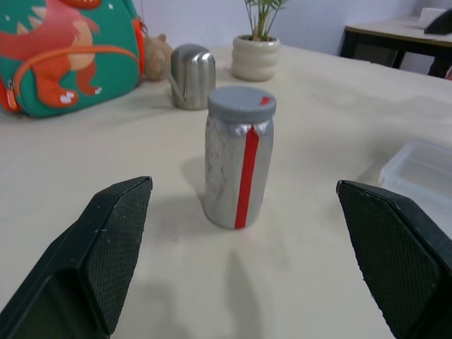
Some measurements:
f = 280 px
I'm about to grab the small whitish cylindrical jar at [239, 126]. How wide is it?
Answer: 2 inches
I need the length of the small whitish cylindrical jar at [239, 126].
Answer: 5 inches
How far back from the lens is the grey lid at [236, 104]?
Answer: 8 inches
